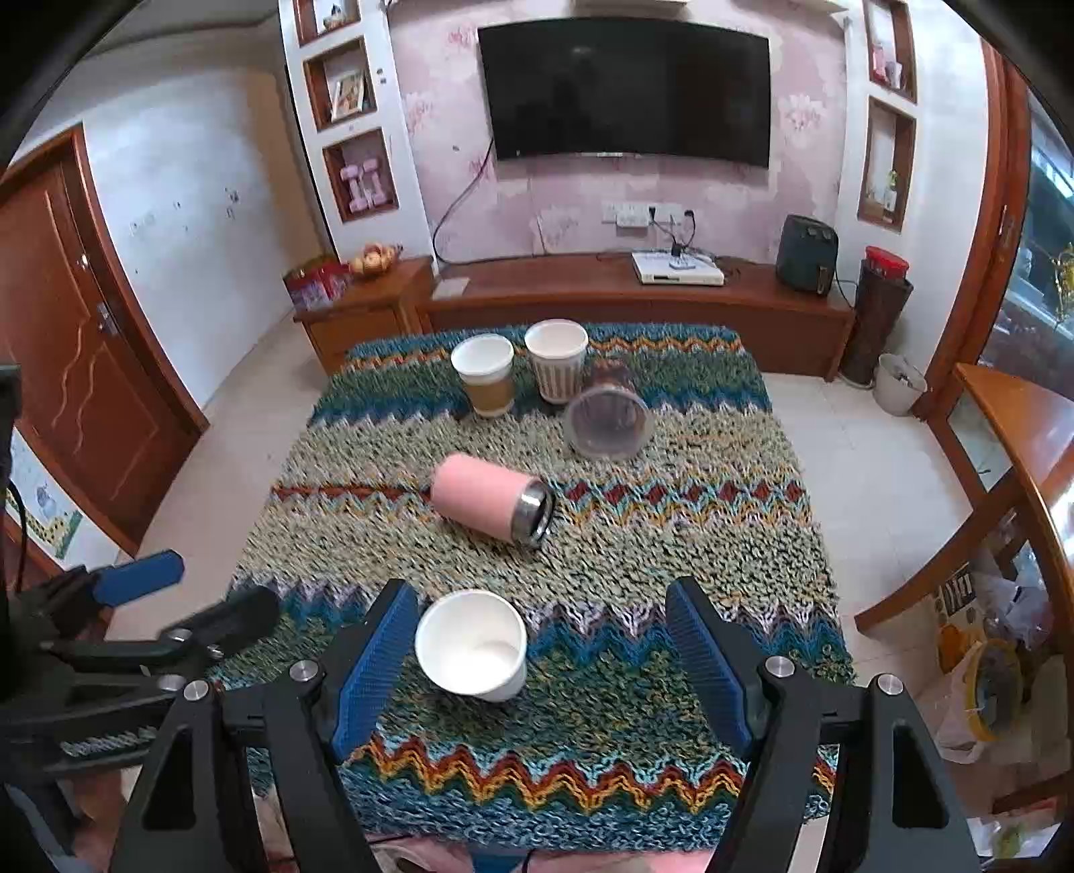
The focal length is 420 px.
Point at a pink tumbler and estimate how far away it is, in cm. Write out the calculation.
Position in the image: (497, 501)
Endpoints: (481, 532), (501, 466)
Span in the image = √((501 - 481)² + (532 - 466)²) = 69 px
Physical span ≈ 6.1 cm
Distance = focal length · physical span / span in the image = 420 · 6.1 / 69 = 37.1 cm
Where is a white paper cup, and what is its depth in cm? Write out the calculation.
Position in the image: (557, 344)
Endpoints: (533, 368), (585, 353)
Span in the image = √((585 - 533)² + (368 - 353)²) = 54 px
Physical span ≈ 6.3 cm
Distance = focal length · physical span / span in the image = 420 · 6.3 / 54 = 49.0 cm
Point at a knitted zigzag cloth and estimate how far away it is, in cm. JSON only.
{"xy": [605, 753], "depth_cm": 26.0}
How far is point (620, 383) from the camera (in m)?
0.416
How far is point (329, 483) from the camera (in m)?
0.466
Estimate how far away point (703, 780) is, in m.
0.233
